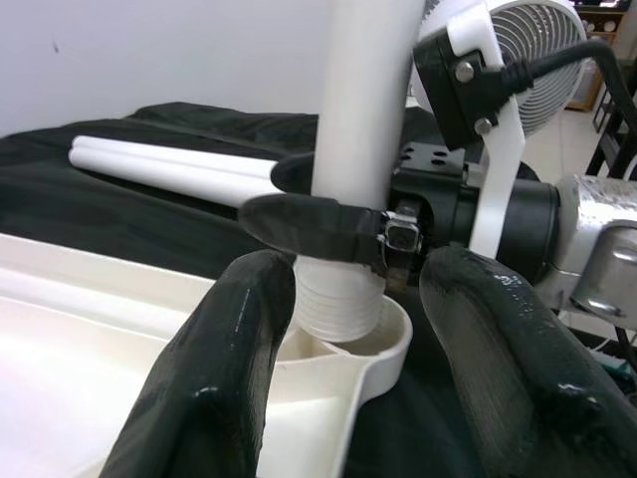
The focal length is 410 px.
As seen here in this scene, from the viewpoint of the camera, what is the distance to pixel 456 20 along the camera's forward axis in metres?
0.129

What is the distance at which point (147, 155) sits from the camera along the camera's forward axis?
0.436 m

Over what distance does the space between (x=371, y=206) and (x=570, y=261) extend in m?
0.081

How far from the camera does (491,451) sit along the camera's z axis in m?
0.065

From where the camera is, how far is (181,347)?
0.206 feet

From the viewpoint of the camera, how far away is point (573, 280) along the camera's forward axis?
163mm

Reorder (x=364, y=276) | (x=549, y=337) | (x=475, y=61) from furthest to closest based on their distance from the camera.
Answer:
(x=364, y=276) > (x=475, y=61) > (x=549, y=337)

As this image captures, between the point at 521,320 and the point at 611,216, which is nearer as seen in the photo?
the point at 521,320

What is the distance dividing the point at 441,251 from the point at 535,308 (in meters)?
0.034

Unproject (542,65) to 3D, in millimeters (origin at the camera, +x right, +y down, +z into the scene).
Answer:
(72, -56, 132)

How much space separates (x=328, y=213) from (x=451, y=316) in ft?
0.284

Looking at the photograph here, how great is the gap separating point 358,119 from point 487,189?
5.5 cm

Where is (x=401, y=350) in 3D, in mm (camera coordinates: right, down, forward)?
(41, 59, 212)

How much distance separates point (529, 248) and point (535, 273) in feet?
0.039

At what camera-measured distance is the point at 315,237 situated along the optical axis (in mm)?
164

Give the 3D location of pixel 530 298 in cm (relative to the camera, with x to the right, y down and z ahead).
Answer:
(3.5, 1.0, 6.8)

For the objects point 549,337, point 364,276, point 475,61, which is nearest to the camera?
point 549,337

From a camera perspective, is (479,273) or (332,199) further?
(332,199)

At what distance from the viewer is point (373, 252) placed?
6.40 inches

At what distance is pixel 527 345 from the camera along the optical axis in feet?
0.200

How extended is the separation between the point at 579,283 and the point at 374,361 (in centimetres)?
9.9

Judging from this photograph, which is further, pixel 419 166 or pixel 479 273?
pixel 419 166

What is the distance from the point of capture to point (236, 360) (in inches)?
2.40
